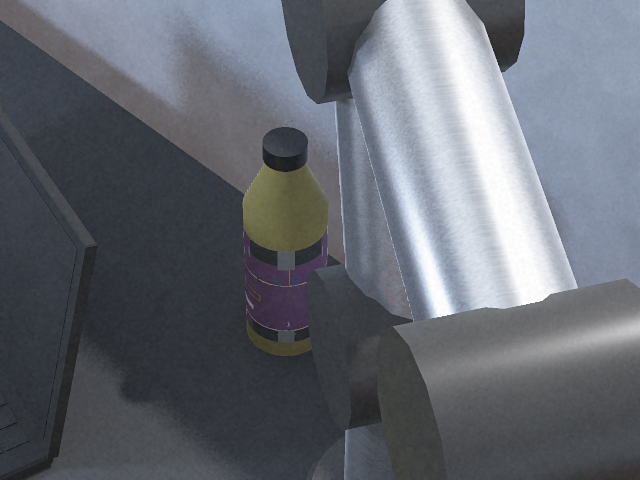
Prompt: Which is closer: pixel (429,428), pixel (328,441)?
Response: The closer one is pixel (429,428).

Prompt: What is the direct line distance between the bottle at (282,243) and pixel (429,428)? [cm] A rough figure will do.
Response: Approximately 45 centimeters.

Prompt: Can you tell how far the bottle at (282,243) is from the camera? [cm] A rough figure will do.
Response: Somewhere near 101 centimeters.

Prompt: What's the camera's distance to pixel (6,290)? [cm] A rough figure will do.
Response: Around 102 centimeters.

